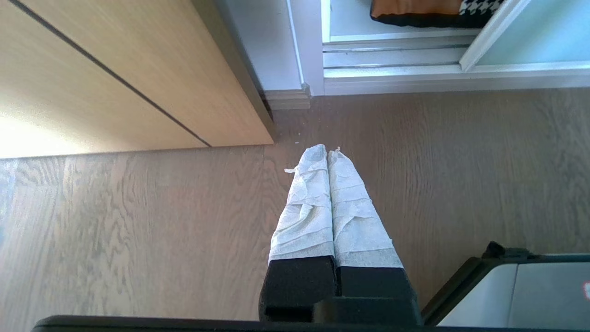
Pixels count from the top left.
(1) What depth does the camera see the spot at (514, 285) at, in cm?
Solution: 38.6 centimetres.
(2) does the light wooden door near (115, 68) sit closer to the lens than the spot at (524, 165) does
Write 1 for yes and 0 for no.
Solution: 1
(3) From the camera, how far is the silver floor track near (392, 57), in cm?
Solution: 67.0 centimetres.
